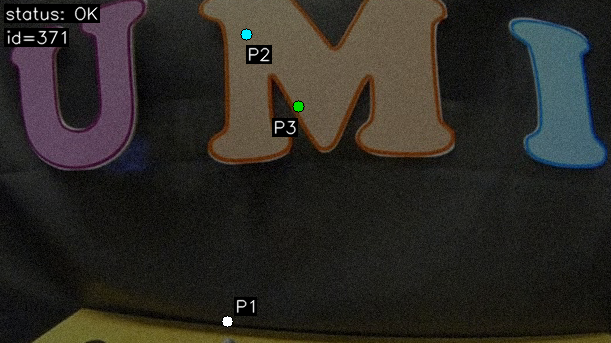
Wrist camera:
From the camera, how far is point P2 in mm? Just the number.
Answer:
545
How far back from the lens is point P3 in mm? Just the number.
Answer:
562
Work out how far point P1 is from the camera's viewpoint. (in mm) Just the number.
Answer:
611
